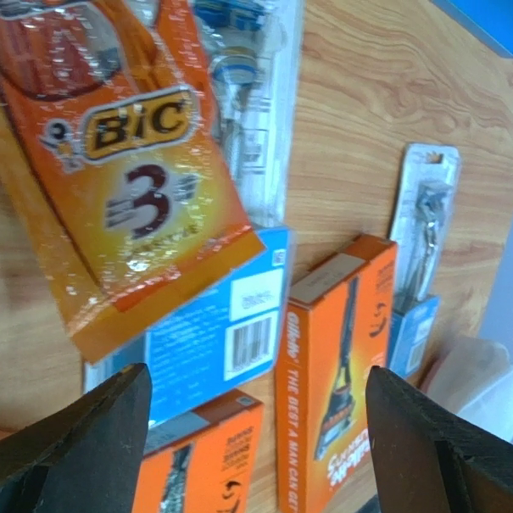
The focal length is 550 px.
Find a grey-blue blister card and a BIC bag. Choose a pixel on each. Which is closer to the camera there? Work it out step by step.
Grey-blue blister card: at (220, 325), depth ≈ 22.4 cm
BIC bag: at (118, 165), depth ≈ 15.1 cm
Depths: 15.1 < 22.4
Closer: BIC bag
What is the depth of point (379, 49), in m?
0.302
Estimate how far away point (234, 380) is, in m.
0.241
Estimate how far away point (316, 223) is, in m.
0.306
